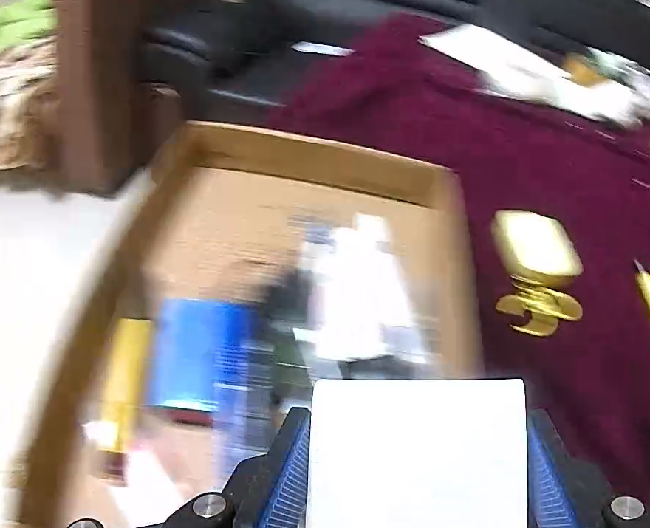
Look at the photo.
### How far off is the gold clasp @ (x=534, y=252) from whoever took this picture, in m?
0.325 metres

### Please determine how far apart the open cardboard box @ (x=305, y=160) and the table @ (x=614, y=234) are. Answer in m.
0.307 metres

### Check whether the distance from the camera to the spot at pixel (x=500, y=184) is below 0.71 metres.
yes

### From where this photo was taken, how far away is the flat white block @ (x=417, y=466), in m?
0.095 metres

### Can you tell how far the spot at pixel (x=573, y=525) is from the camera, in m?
0.059 metres

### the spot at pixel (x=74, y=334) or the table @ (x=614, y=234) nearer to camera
the spot at pixel (x=74, y=334)

